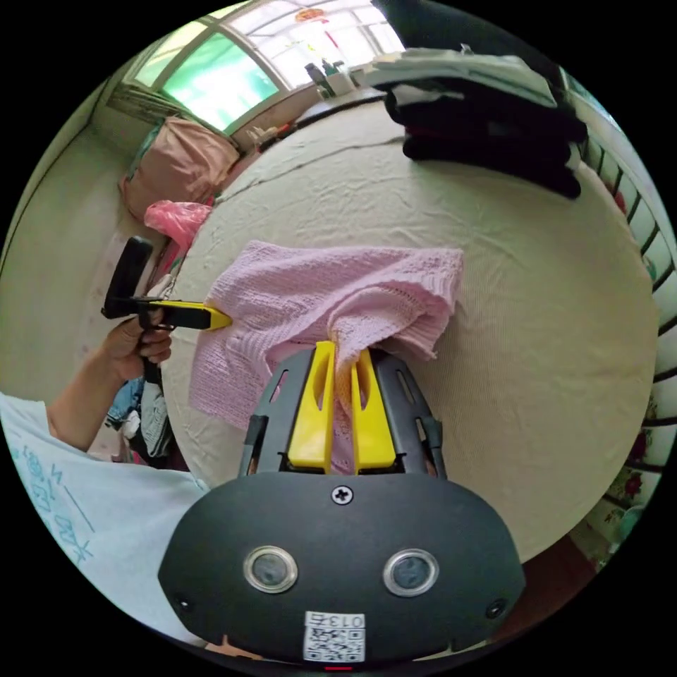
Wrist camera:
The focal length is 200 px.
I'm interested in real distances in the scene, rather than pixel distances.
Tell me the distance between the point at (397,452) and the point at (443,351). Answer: The distance is about 12.8 cm.
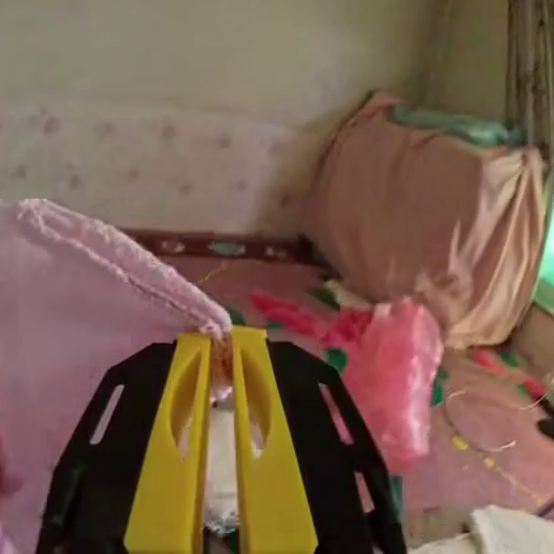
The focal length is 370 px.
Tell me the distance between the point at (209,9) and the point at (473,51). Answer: The distance is about 110.8 cm.
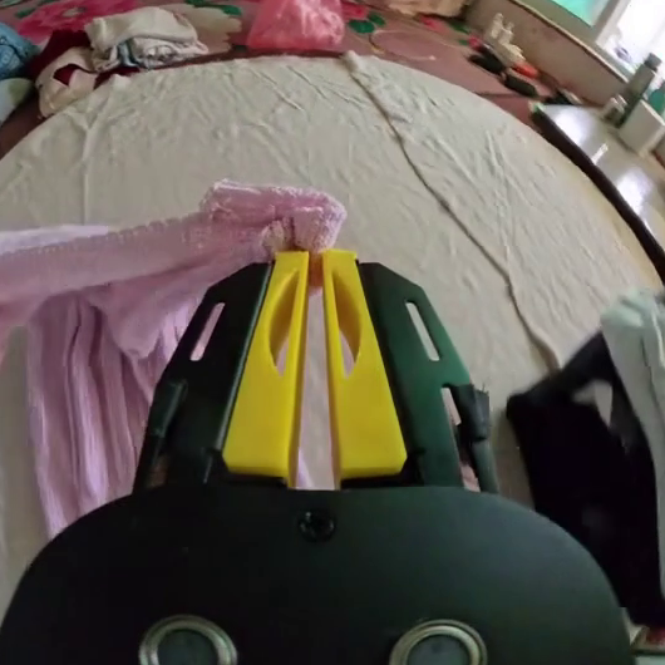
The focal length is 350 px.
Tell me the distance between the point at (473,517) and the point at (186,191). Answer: The distance is about 42.0 cm.
